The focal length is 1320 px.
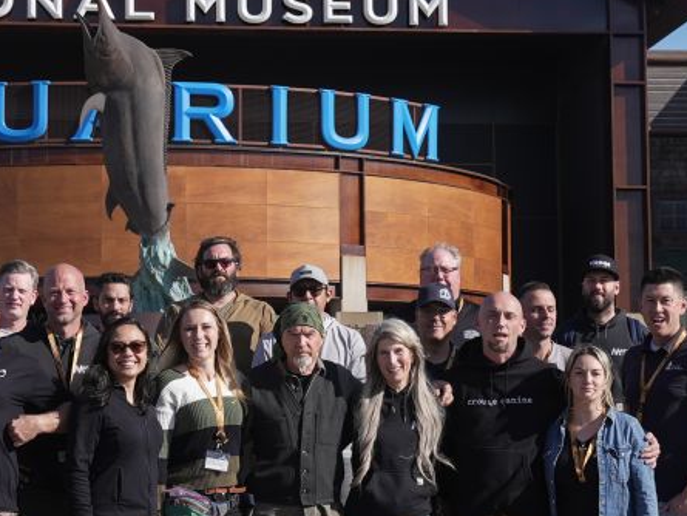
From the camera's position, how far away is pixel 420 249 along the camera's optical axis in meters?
20.8

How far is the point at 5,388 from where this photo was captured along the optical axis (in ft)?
19.5

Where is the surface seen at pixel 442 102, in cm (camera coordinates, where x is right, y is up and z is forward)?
(180, 284, 2463)

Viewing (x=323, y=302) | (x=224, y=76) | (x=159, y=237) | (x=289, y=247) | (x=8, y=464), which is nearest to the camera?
(x=8, y=464)

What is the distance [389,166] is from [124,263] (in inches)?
177

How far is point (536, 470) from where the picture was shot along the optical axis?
6.31 m

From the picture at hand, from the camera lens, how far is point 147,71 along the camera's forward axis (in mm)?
12975

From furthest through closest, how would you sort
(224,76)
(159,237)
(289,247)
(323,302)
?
1. (224,76)
2. (289,247)
3. (159,237)
4. (323,302)

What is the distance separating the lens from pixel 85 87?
19427 mm

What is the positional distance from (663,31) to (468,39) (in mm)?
3763

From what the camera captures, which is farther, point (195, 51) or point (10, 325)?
point (195, 51)

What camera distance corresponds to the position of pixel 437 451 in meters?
6.30

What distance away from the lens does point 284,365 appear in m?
6.19

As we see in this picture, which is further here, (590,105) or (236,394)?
(590,105)

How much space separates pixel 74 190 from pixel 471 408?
13743 millimetres

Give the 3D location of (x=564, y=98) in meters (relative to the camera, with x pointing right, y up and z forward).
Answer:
(3.99, 2.89, 24.57)

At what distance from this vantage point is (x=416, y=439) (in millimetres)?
6125

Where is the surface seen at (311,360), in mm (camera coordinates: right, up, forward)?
(-152, -479, 6138)

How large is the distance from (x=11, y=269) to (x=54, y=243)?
1306cm

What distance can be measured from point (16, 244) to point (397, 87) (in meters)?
8.23

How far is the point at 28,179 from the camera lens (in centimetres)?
1932

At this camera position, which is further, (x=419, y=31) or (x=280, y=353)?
(x=419, y=31)

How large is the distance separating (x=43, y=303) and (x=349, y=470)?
183cm
